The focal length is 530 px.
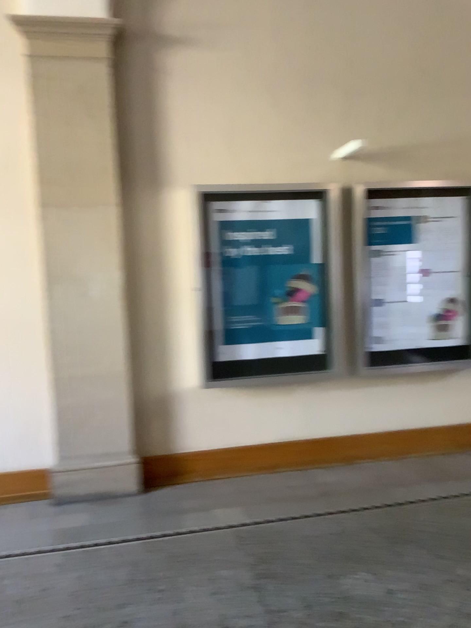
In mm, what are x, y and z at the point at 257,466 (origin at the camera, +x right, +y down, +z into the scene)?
(180, 1235, 4082)

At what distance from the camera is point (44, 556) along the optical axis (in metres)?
2.98

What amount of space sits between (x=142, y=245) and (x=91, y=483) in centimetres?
173

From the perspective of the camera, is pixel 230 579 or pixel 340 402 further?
pixel 340 402

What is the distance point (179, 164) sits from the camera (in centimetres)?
386

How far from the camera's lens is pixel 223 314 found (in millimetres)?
3924

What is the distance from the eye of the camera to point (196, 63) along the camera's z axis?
12.5ft

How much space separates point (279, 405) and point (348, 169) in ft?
6.36

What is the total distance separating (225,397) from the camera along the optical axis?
4.07m

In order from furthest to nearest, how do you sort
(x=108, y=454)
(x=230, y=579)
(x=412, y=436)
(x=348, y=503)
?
1. (x=412, y=436)
2. (x=108, y=454)
3. (x=348, y=503)
4. (x=230, y=579)

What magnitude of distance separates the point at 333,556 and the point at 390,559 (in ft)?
0.98

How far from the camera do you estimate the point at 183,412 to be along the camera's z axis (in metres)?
4.00

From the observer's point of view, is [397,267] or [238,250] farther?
[397,267]

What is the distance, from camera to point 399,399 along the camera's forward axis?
14.4 ft

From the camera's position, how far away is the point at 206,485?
152 inches

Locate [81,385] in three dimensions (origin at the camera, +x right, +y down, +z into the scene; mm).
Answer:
(-1079, 549, 3695)

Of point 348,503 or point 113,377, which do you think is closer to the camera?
point 348,503

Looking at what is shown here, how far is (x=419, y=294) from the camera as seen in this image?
423 cm

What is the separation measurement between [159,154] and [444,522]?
309 cm

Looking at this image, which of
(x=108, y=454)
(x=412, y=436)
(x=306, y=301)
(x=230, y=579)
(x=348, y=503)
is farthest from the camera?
(x=412, y=436)

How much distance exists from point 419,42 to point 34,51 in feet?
9.54

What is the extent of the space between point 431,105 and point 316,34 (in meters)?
1.09

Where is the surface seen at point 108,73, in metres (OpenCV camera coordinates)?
(-0.88, -1.63, 3.67)
